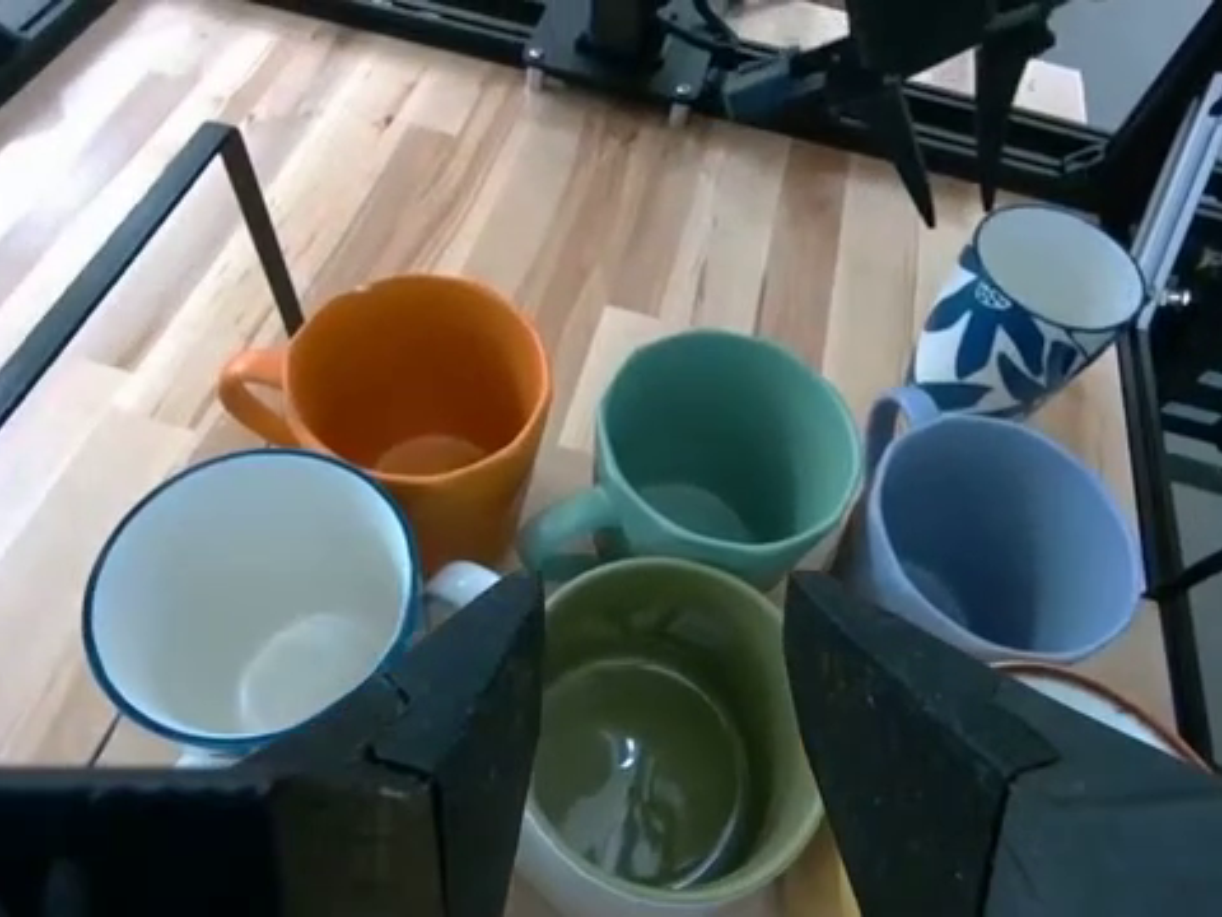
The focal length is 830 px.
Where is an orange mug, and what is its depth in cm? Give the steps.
Location: (411, 370)
Endpoints: (314, 314), (525, 483)
Apparent size = sqrt((525 - 314)^2 + (483 - 314)^2) = 270 px
True size: about 9.3 cm
Depth = focal length * true size / apparent size = 830 * 9.3 / 270 = 28.6 cm
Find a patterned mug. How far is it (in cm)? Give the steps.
Location: (1045, 294)
Endpoints: (959, 262), (1080, 371)
Apparent size = sqrt((1080 - 959)^2 + (371 - 262)^2) = 163 px
True size: about 7.8 cm
Depth = focal length * true size / apparent size = 830 * 7.8 / 163 = 39.7 cm
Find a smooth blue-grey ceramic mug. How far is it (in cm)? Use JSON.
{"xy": [989, 548], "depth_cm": 30.9}
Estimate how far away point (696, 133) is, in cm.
58.8
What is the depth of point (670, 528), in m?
0.250
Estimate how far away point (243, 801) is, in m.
0.035
